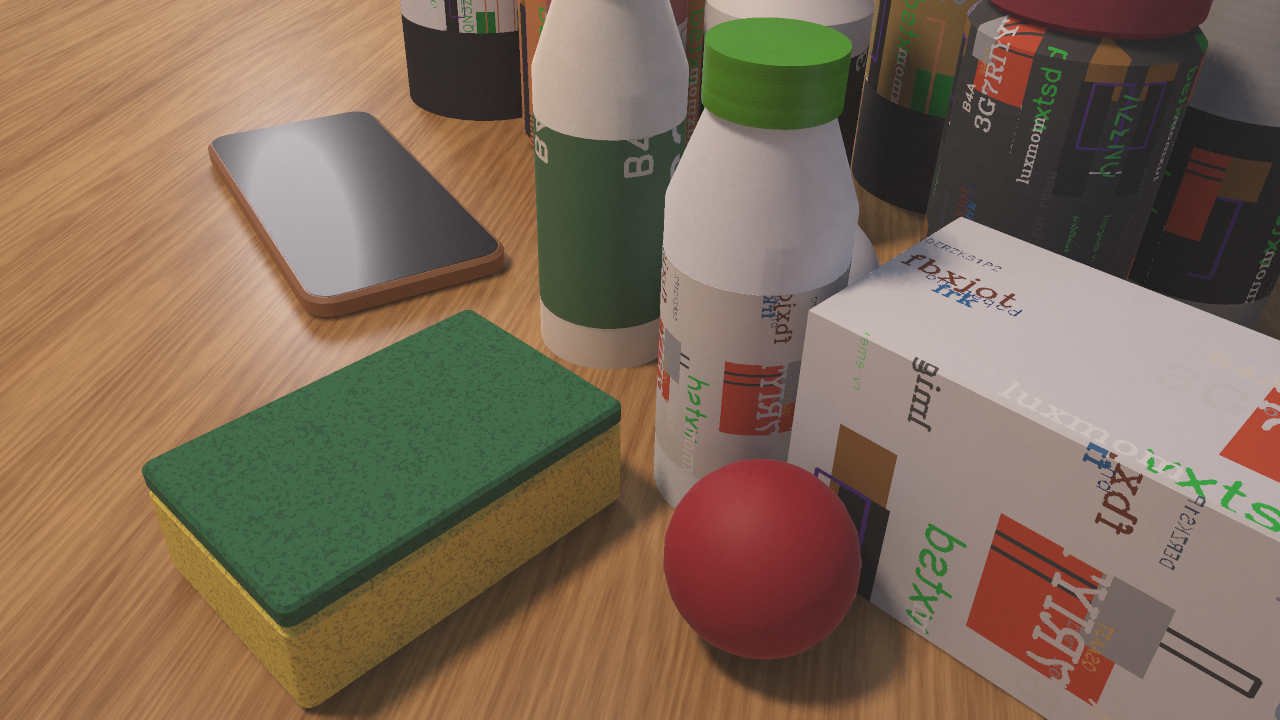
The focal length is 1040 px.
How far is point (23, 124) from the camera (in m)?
0.455
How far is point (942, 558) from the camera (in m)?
0.221
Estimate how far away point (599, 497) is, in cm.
26.2
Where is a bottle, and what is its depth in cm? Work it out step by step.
Location: (750, 244)
Endpoints: (662, 259), (849, 269)
Apparent size = √((849 - 662)² + (269 - 259)²) = 187 px
Physical size ≈ 4.2 cm
Distance from the camera = focal length · physical size / apparent size = 1040 · 4.2 / 187 = 23.4 cm
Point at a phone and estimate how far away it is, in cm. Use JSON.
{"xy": [352, 213], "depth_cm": 37.8}
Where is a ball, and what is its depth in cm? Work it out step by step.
Location: (762, 559)
Endpoints: (717, 470), (806, 649)
Apparent size = √((806 - 717)² + (649 - 470)²) = 200 px
Physical size ≈ 4.1 cm
Distance from the camera = focal length · physical size / apparent size = 1040 · 4.1 / 200 = 21.3 cm
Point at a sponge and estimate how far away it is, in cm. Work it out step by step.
Location: (384, 496)
Endpoints: (207, 601), (554, 361)
Apparent size = √((554 - 207)² + (601 - 361)²) = 422 px
Physical size ≈ 9.7 cm
Distance from the camera = focal length · physical size / apparent size = 1040 · 9.7 / 422 = 23.9 cm
